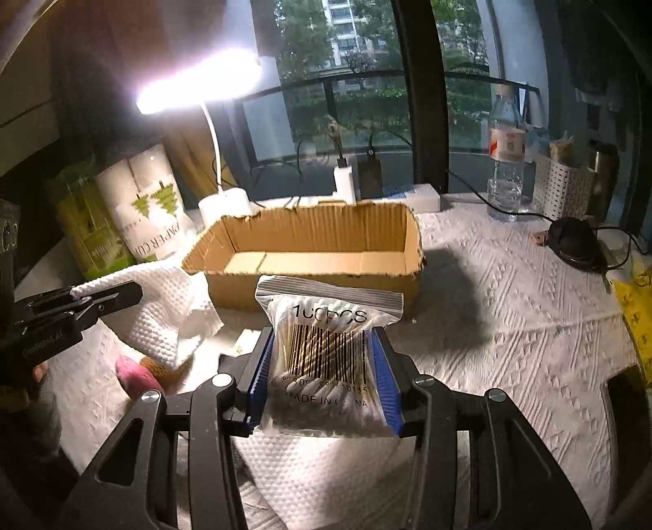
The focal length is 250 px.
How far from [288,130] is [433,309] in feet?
1.642

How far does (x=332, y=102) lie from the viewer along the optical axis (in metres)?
0.469

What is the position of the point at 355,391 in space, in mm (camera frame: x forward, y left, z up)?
(98, -15, -54)

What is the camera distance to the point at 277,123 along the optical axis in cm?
51.5

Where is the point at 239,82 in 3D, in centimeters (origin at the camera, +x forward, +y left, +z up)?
(24.6, 10.5, 23.6)

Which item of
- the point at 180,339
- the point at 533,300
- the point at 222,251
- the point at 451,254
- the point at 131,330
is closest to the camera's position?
the point at 131,330

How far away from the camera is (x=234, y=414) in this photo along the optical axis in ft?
0.210

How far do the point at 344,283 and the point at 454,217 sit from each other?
0.275 m

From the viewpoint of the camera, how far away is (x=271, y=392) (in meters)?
0.096

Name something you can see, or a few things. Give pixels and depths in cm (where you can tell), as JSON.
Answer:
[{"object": "white paper towel", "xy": [326, 468], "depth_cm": 13.5}, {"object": "black mouse", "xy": [571, 241]}, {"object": "water bottle", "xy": [505, 162]}, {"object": "box", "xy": [318, 232], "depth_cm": 32.5}, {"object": "white basket", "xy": [564, 191]}]

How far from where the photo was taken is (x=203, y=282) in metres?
0.201

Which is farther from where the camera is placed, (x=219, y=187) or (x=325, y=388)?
(x=219, y=187)

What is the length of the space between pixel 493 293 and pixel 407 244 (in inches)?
4.68

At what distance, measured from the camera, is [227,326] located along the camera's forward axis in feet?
0.861

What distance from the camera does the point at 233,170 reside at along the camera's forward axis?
0.556 metres

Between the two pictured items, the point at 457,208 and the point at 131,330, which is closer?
the point at 131,330

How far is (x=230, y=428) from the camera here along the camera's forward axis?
0.199 ft

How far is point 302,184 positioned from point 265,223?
0.870ft
